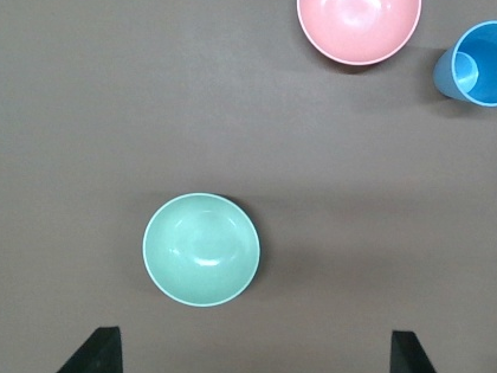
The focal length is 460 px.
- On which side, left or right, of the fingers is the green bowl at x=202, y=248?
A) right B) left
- B
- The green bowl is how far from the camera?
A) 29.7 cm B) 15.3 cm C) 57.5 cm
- C
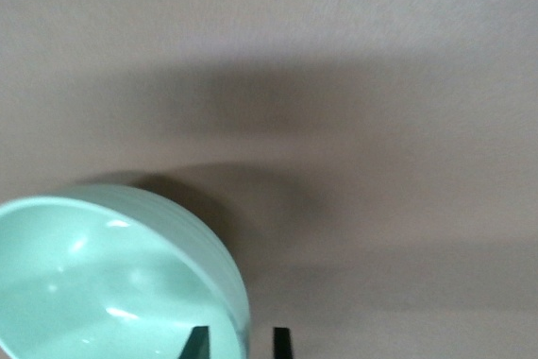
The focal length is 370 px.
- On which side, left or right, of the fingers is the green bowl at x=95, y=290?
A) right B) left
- B
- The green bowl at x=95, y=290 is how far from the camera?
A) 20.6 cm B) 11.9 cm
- A
